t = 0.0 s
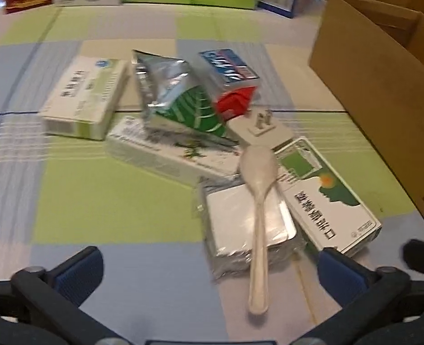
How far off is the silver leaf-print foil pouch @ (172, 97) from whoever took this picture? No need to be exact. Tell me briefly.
Maybe 31 cm.

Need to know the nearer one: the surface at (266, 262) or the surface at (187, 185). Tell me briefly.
The surface at (266, 262), I think.

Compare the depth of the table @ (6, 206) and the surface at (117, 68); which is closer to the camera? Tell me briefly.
The table @ (6, 206) is closest.

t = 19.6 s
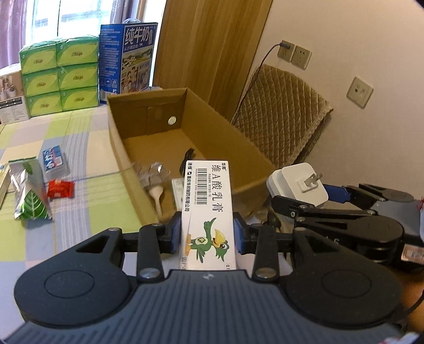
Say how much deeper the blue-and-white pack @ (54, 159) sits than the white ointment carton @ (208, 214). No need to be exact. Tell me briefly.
By about 19 cm.

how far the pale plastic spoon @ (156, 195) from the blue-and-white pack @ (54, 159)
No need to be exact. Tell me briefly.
Roughly 25 cm in a straight line.

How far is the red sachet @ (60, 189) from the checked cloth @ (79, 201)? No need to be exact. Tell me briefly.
Approximately 5 cm.

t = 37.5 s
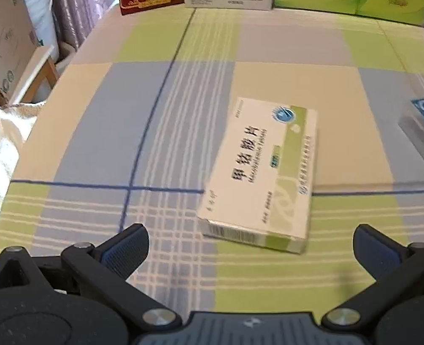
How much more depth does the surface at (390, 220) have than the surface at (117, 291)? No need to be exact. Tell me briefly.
My estimate is 14 cm.

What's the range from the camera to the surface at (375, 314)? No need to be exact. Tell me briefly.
The depth is 6 cm.

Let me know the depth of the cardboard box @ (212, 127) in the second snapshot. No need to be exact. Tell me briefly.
Around 44 cm.

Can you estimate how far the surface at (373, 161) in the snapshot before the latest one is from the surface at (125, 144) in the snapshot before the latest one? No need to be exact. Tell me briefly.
~79 cm

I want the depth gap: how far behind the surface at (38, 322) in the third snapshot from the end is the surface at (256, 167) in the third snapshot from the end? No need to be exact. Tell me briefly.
20 cm more distance.

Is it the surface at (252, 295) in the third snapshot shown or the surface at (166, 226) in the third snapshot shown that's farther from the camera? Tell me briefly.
The surface at (166, 226) in the third snapshot shown is further away.

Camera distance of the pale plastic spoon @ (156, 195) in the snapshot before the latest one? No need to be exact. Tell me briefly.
I'd say 36 cm.

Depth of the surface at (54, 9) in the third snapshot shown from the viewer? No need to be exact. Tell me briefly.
The camera is 120 cm from the surface at (54, 9) in the third snapshot shown.

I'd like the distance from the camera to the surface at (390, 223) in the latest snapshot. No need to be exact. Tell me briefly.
Estimated at 21 cm.

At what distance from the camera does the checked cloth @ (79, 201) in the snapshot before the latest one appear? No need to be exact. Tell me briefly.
Roughly 32 cm.

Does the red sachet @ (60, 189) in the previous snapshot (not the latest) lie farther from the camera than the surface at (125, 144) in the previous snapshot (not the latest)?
No.

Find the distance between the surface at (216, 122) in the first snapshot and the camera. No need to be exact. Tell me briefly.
Maybe 32 cm.

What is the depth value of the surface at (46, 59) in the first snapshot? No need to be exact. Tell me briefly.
42 cm, roughly.

